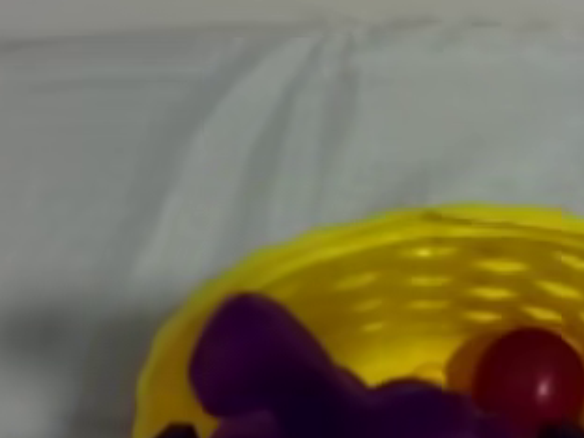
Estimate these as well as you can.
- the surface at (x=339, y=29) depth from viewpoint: 0.418 metres.
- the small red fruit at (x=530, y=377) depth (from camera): 0.266 metres.
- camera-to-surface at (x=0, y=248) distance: 0.416 metres.
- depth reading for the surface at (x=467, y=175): 0.362 metres.
